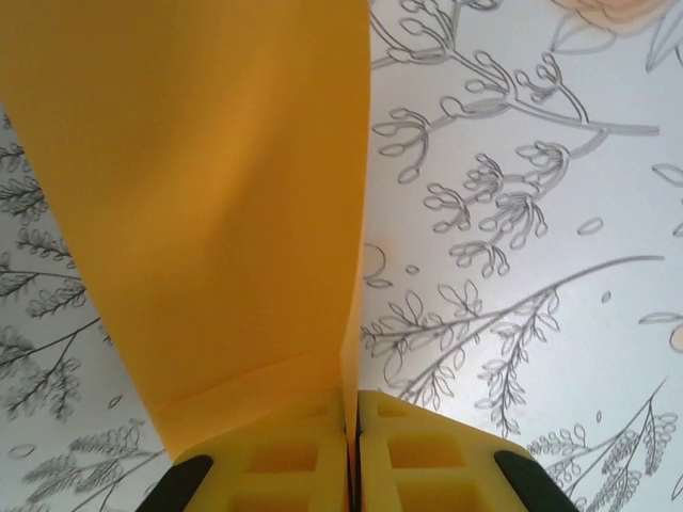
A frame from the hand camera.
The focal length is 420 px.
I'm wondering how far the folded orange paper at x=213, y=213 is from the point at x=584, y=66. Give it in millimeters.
Just about 98 mm.
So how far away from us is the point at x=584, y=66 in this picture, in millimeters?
Roughly 102 mm.
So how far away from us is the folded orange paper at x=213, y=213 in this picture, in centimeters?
It's about 10.1 cm away.
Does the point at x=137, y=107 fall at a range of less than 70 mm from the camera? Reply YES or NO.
NO
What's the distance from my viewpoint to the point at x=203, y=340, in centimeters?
It's roughly 10.5 cm from the lens.
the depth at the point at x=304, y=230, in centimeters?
The depth is 10.3 cm.
